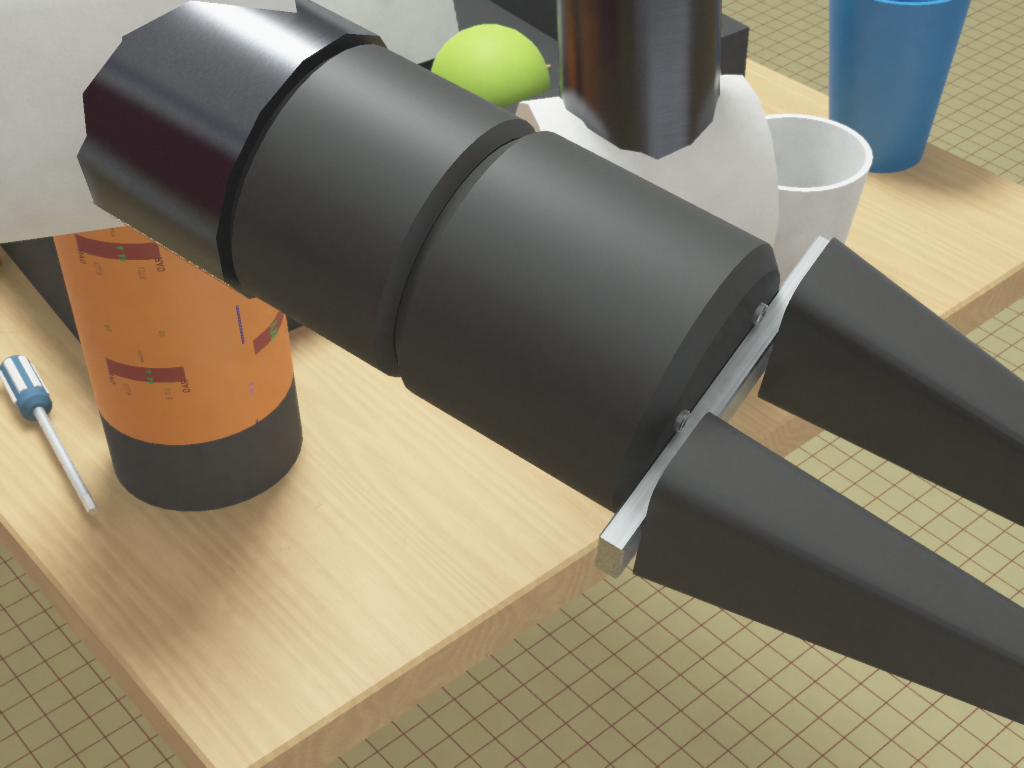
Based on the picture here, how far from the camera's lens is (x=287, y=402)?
2.174ft

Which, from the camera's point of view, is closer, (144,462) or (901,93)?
(144,462)

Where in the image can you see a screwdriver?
(39,409)

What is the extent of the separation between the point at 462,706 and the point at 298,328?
0.804 meters

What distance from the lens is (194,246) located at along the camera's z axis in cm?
34.1

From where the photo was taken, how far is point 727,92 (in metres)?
0.653

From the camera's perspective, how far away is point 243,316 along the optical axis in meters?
0.611

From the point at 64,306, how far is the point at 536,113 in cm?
27.3

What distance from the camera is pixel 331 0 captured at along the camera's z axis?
2.923ft

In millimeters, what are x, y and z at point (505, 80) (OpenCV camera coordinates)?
(-4, -171, 838)

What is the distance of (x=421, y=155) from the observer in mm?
315

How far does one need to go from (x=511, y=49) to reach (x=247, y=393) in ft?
1.010

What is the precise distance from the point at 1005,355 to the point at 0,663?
1.256 metres

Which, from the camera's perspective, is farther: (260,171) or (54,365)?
(54,365)

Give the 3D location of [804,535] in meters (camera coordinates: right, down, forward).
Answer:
(0.056, 0.029, 0.285)

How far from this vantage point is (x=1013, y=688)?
28.5 cm

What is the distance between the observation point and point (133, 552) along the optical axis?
0.642 meters
